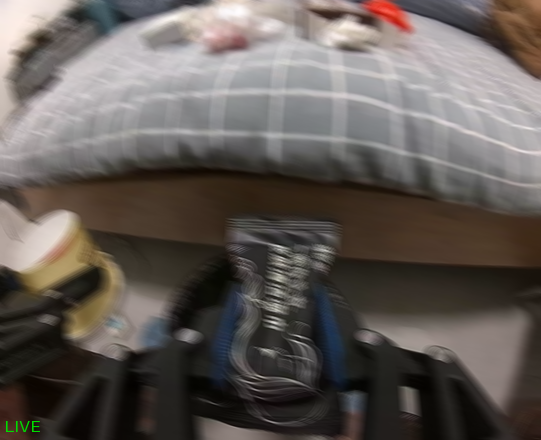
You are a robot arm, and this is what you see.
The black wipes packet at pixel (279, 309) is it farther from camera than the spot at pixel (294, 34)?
No.
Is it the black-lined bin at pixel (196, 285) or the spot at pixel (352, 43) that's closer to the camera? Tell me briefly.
The spot at pixel (352, 43), I think.
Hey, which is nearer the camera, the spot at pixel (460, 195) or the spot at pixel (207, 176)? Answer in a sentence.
The spot at pixel (460, 195) is the nearer one.
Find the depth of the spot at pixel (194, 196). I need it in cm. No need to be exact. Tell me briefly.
Approximately 29 centimeters.
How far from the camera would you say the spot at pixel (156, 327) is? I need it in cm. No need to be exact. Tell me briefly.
Depth: 54 centimeters.
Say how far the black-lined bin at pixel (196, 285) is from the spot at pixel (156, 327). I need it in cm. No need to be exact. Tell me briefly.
~29 centimeters
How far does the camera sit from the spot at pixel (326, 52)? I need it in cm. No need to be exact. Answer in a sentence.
The camera is 19 centimeters from the spot at pixel (326, 52).
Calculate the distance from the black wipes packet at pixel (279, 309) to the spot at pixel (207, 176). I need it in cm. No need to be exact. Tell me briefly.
About 19 centimeters apart.
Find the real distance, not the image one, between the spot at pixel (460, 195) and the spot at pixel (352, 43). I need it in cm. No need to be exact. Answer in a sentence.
The distance is about 18 centimeters.
